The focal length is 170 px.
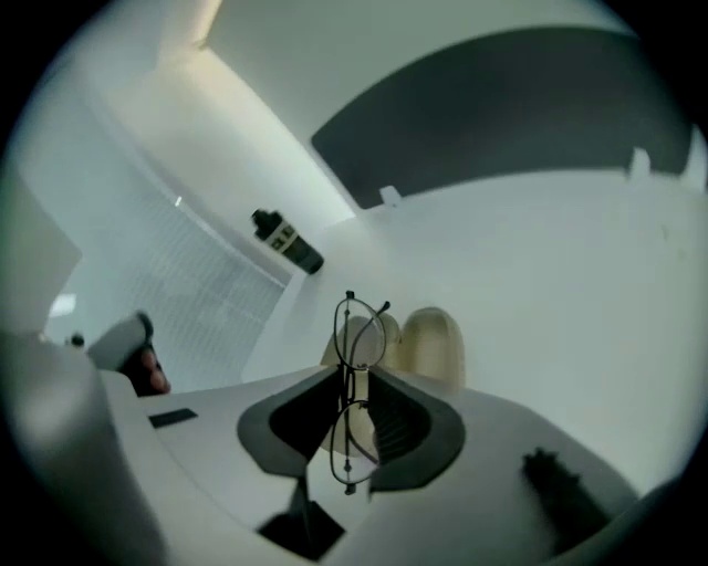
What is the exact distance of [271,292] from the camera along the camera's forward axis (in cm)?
56.2

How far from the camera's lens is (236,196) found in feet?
1.437

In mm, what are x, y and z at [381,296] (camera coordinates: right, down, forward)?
(41, 24, 271)

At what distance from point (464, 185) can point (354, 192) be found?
0.892 feet

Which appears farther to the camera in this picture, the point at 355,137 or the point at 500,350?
the point at 355,137

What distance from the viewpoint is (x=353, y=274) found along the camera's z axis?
35.2 centimetres

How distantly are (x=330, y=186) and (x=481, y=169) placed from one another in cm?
57.0

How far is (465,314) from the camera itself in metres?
0.174

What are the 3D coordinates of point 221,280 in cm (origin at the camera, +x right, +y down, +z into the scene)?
(-43.0, -0.5, 45.2)

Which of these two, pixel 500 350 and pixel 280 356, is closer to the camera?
pixel 500 350

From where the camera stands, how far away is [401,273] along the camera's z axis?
0.272m

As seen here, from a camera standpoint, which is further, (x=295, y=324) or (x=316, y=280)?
(x=316, y=280)

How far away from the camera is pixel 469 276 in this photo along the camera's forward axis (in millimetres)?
194

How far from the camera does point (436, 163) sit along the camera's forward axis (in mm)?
270

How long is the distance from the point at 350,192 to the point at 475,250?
35.3 cm

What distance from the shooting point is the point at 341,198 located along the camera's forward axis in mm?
691

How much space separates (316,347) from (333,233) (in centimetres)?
38.1
